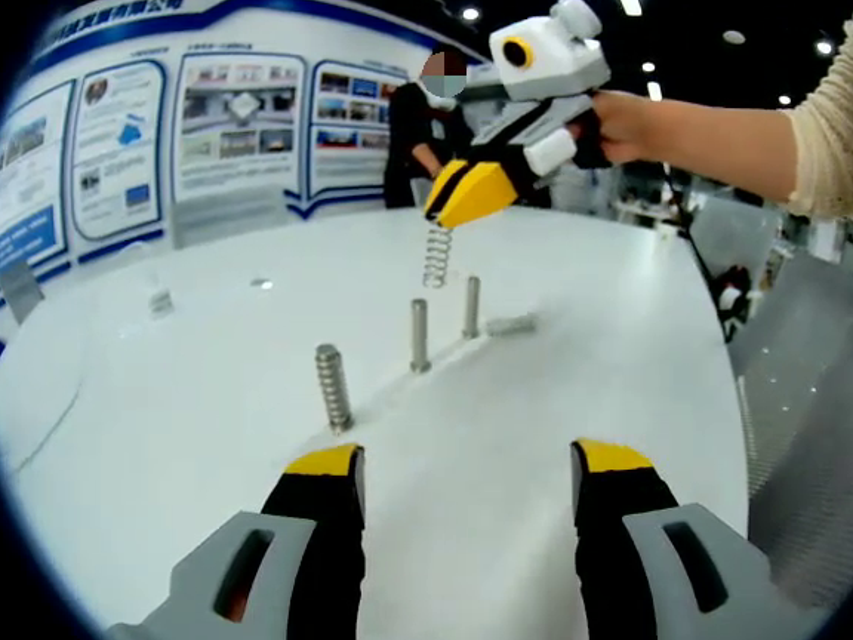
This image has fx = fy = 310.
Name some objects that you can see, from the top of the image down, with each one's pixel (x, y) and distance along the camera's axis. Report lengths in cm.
1. blue white poster board: [348, 144], 211.9 cm
2. metal peg: [419, 308], 22.3 cm
3. metal peg: [471, 326], 29.4 cm
4. metal peg: [329, 366], 15.8 cm

